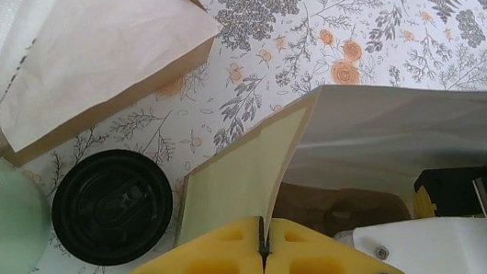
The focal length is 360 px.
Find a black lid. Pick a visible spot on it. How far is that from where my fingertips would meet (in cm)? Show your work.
Where the fingertips would meet: pixel (263, 236), depth ~ 9.4 cm
Black lid: pixel (111, 210), depth ~ 29.7 cm
Forward = object depth - fingertip depth = 29.7 - 9.4 = 20.3 cm
Right of the fingertips ~ -12.3 cm
Down from the fingertips ~ 5.3 cm
Straight-line distance = sqrt(forward**2 + right**2 + down**2) = sqrt(20.3**2 + (-12.3)**2 + 5.3**2) = 24.3 cm
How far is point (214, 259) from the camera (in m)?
0.071
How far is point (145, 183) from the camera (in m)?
0.305
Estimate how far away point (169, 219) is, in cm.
30.3
